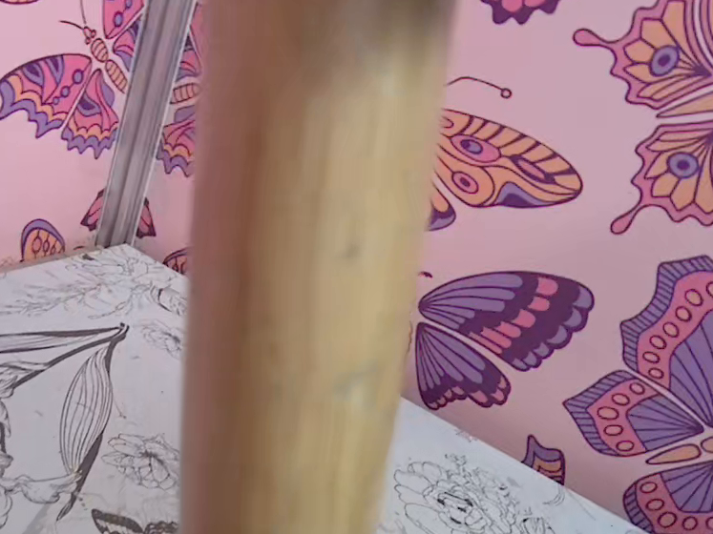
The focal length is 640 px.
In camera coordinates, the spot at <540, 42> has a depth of 0.619 metres.
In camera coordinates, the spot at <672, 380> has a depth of 0.632 metres.
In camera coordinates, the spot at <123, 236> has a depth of 0.745 metres.
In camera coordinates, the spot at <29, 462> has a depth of 0.348 metres.
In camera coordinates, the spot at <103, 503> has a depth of 0.347 metres.
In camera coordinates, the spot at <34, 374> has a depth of 0.428 metres.
